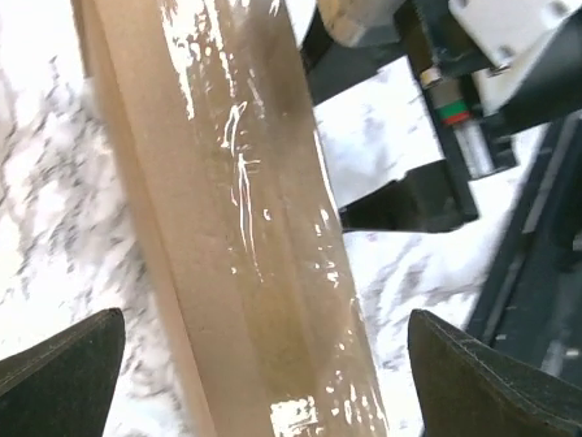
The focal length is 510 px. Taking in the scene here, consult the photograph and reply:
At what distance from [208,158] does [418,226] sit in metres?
0.076

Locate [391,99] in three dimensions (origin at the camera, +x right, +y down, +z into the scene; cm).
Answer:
(7.6, -8.9, 39.3)

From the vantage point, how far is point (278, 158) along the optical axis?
0.573 ft

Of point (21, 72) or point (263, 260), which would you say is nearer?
point (263, 260)

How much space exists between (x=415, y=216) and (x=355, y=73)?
0.340 feet

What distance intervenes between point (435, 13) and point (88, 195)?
267 millimetres

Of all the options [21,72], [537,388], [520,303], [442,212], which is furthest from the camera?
[520,303]

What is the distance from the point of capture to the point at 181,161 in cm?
16.5

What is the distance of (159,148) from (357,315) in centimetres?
8.9

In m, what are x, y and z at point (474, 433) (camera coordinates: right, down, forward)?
(0.036, 0.042, 0.096)

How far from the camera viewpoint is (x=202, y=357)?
16.3cm

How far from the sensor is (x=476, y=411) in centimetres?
9.6

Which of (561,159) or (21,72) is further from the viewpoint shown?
(561,159)

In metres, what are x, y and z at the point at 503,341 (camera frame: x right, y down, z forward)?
(0.180, 0.104, 0.425)

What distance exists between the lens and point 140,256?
33.3 cm

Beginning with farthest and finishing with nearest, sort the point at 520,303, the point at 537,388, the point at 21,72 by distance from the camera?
1. the point at 520,303
2. the point at 21,72
3. the point at 537,388

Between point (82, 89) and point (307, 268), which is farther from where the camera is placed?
point (82, 89)

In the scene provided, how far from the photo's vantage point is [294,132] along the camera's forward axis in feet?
0.579

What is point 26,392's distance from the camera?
91 mm

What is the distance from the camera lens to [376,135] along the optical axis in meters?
0.388

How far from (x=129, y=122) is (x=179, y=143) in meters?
0.017

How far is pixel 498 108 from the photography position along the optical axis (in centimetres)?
15.7

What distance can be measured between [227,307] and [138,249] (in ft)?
0.605
